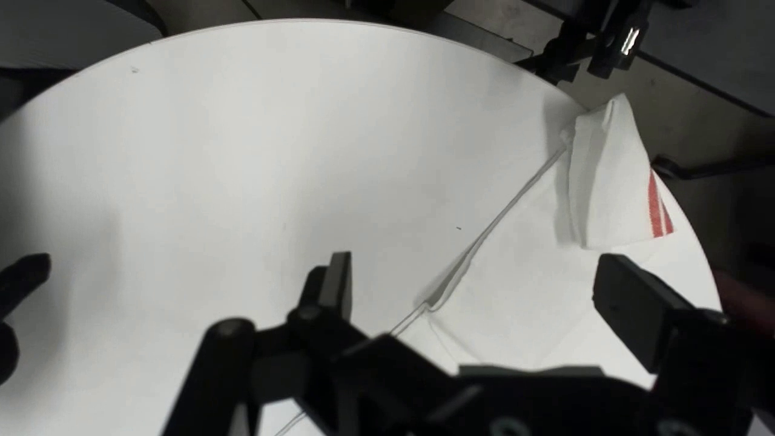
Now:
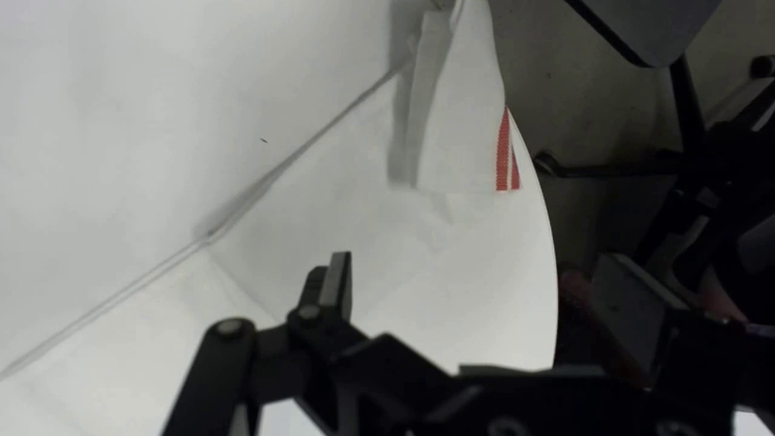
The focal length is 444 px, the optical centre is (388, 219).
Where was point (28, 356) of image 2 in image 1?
hidden
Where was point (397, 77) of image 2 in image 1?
[556, 164]
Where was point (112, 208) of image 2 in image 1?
[364, 294]
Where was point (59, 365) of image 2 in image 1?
hidden
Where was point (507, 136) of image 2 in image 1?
[655, 192]
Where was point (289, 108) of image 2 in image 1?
[478, 203]
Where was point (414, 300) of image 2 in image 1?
[591, 335]
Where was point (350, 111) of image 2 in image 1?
[523, 197]
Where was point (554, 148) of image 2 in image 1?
[670, 151]
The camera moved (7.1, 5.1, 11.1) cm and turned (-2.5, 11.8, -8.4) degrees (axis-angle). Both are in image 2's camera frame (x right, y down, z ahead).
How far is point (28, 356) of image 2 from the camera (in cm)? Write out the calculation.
Match in image 1: hidden, so can't triangulate
Depth: about 32.7 cm
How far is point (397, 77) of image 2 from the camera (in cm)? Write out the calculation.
Match in image 1: (556, 164)
Lens distortion: small
With the camera's turn undone = (556, 164) rotated by (2.5, -11.8, 8.4) degrees = (466, 165)
Shift in y = 165 - 77 = 88 px
Pixels from centre = 165 - 219 = -54 px
Depth = (focal length * move down - pixels from centre * move ahead) / shift = (444 * 5.1 - (-54) * 11.1) / 88 = (2264.4 - (-599.4)) / 88 = 2863.8 / 88 = 32.5 cm
